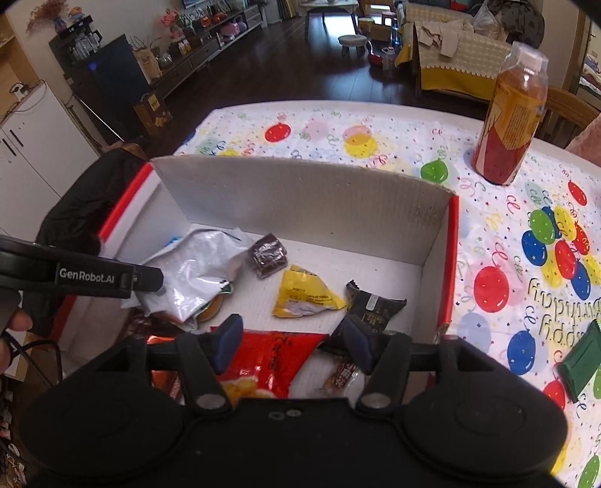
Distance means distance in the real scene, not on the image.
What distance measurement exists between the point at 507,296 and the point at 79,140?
6.833 ft

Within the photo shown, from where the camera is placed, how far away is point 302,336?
0.669 ft

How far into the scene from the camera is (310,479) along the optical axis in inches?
1.42

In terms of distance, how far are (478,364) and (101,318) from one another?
0.279m

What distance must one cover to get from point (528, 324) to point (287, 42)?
3.457m

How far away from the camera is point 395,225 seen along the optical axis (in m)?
0.215

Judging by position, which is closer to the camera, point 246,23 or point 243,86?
point 243,86

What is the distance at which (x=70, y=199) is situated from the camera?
39.3cm

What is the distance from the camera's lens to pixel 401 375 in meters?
0.066

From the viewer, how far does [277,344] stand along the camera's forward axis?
18.9cm

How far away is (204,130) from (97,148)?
185.6cm

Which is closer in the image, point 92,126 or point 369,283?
point 369,283

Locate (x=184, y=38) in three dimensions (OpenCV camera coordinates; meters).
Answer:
(-1.123, -2.202, 2.031)

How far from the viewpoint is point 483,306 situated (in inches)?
8.63

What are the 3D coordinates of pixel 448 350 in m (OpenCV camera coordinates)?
(0.049, 0.030, 0.077)

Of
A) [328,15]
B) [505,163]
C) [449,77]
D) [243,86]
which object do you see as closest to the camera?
[505,163]

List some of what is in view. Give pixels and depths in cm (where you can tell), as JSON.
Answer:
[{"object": "tall orange drink bottle", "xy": [511, 109], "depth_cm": 19.9}, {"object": "green packet", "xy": [582, 360]}, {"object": "red snack bag", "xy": [271, 360], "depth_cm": 17.7}, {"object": "small brown packet", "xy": [268, 255], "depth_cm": 25.9}, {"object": "silver packet", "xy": [195, 273], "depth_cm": 21.9}]

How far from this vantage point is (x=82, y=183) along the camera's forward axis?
0.412m
